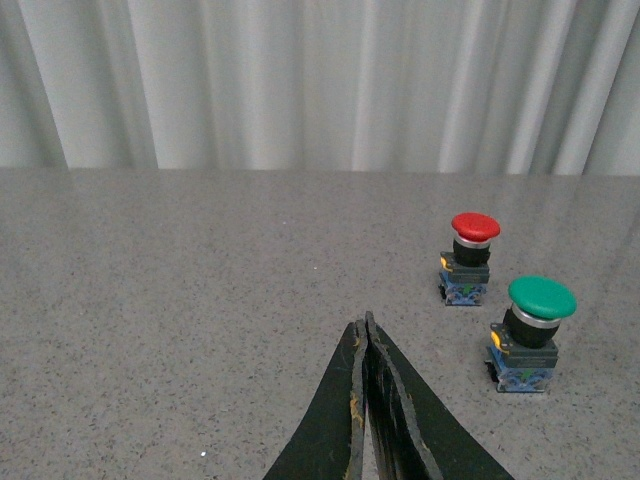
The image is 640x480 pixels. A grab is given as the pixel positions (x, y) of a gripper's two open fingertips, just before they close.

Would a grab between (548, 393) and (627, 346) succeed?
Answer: No

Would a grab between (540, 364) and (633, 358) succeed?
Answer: No

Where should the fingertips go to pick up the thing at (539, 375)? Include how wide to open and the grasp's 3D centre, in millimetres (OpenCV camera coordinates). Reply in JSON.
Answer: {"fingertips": [[482, 313], [582, 349]], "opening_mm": 60, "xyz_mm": [134, 54, 254]}

